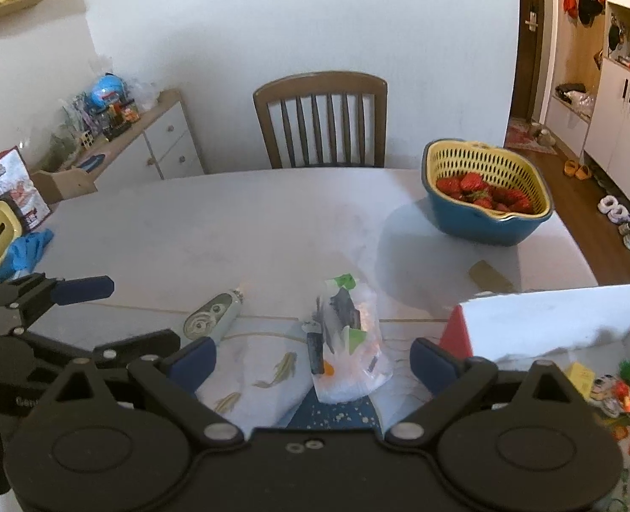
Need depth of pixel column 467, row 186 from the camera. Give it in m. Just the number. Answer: 0.393
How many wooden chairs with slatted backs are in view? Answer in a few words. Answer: Just one
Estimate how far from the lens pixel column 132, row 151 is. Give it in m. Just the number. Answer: 0.825
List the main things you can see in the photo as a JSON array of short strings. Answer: ["table", "wooden chair", "yellow and blue basket", "red fruit", "clear plastic bag with small items", "white and green dispenser", "open box", "white cabinet with drawers", "shoes", "black robot gripper"]
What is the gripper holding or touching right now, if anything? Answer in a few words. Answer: Nothing, it's empty
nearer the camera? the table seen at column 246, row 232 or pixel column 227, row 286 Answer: pixel column 227, row 286
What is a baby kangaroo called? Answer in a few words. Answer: A joey
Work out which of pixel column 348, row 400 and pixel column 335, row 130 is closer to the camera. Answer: pixel column 348, row 400
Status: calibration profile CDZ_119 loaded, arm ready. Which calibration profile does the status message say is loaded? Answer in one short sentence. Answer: The loaded calibration profile is CDZ_119.
